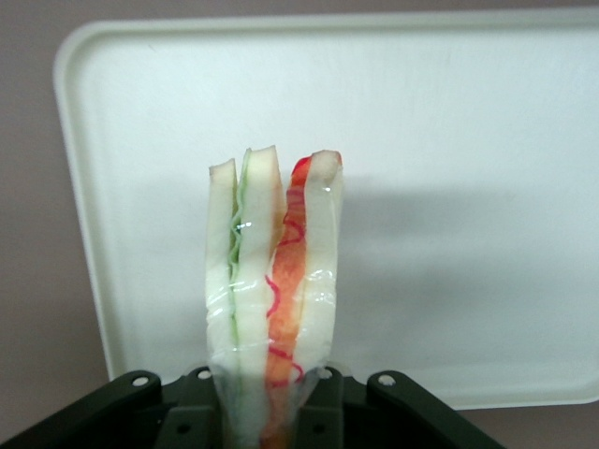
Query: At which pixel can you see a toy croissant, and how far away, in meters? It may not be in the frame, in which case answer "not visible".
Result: not visible
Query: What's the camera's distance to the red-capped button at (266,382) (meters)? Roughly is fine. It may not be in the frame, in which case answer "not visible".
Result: not visible
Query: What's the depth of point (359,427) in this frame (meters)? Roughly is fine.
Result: The depth is 0.10 m.
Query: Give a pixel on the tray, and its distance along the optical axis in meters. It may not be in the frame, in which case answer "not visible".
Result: (448,187), 0.24 m
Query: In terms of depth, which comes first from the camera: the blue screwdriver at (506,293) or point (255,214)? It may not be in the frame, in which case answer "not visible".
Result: not visible
